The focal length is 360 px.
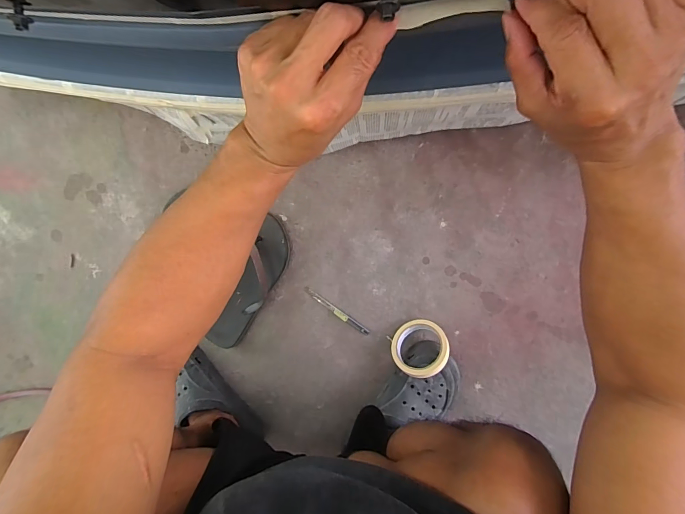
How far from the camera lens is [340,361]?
0.684 metres

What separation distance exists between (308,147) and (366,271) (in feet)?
1.347

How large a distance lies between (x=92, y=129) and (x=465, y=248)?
73.1 centimetres

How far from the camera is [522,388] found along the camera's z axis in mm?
655

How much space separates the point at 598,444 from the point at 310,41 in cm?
35.0

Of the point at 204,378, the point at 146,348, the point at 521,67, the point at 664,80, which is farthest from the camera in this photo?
the point at 204,378

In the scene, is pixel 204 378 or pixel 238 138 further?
pixel 204 378

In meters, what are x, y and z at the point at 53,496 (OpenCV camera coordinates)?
(-0.157, 0.130, 0.194)

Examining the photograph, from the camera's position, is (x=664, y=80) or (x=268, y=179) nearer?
(x=664, y=80)

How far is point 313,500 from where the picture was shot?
0.301 meters

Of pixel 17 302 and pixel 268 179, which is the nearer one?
pixel 268 179

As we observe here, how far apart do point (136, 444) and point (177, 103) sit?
391mm

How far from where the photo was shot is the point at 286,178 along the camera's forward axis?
0.291m

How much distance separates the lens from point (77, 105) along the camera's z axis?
2.197ft

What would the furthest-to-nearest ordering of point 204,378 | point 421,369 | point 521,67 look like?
1. point 204,378
2. point 421,369
3. point 521,67

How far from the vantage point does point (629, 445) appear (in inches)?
10.04

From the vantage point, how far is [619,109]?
0.652 ft

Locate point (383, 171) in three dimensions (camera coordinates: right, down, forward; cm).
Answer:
(7.2, -15.1, 62.7)

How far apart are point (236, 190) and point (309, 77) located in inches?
4.02

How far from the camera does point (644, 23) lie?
0.182m

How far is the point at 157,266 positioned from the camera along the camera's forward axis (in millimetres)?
269

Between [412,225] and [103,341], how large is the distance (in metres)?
0.493

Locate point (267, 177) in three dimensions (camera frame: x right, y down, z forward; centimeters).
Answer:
(-5.9, -6.2, 28.0)
